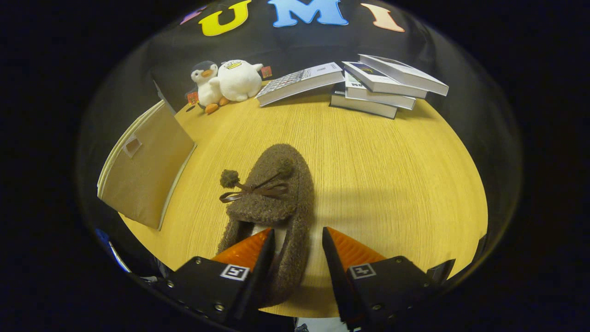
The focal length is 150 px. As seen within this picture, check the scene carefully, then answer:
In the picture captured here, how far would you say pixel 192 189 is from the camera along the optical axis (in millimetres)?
261

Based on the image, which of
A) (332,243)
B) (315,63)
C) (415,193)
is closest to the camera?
(332,243)

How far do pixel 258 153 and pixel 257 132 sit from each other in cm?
7.5

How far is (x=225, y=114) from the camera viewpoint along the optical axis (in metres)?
0.420

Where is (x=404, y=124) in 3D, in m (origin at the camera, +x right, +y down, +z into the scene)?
(0.256, -0.133, 0.287)

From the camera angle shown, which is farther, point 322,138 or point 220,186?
point 322,138

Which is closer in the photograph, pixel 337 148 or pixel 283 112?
pixel 337 148

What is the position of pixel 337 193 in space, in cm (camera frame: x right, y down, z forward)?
(5.7, 3.7, 21.7)

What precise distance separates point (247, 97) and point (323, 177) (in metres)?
0.437

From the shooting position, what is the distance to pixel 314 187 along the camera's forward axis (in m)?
0.229

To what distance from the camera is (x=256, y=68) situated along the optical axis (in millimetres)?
405

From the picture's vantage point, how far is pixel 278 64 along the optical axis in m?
0.475

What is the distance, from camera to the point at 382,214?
7.31 inches

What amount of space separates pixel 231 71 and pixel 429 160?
0.624m

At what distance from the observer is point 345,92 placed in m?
0.293

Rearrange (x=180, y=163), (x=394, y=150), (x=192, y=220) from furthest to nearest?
(x=180, y=163) > (x=394, y=150) > (x=192, y=220)

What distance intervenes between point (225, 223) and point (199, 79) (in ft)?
1.722

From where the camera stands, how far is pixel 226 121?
15.42 inches

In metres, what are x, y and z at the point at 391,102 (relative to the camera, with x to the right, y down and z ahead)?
(0.212, -0.185, 0.266)

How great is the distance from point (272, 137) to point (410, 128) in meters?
0.328

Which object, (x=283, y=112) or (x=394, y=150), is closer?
(x=394, y=150)

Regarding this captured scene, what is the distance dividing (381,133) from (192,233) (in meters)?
0.434

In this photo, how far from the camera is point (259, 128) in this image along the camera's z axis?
338mm
